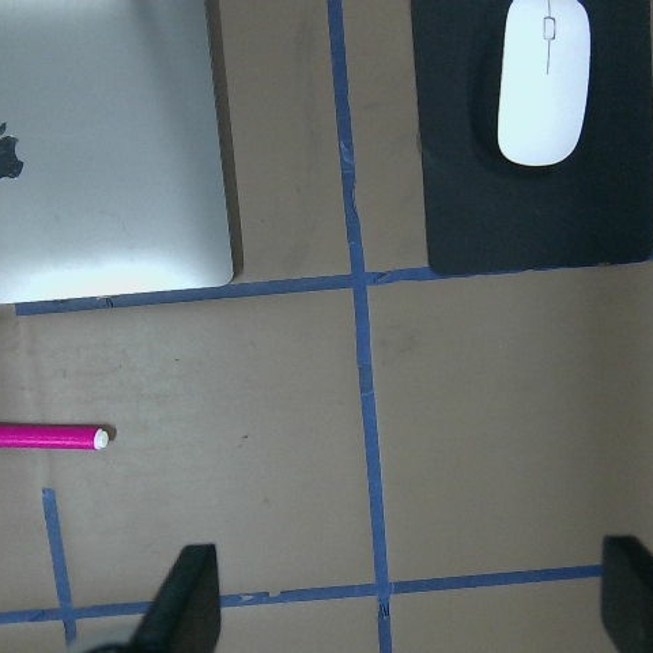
To bring the fingertips to the mouse seen at (546, 79), the gripper must move 11.2 centimeters to the right, 19.2 centimeters up and 28.5 centimeters forward.
Projected onto the approach axis, the distance from the fingertips to the pen seen at (15, 438) comes to 29.6 centimeters.
The left/right displacement of the pen seen at (15, 438) relative to the tool tip is 26.4 centimeters to the left.
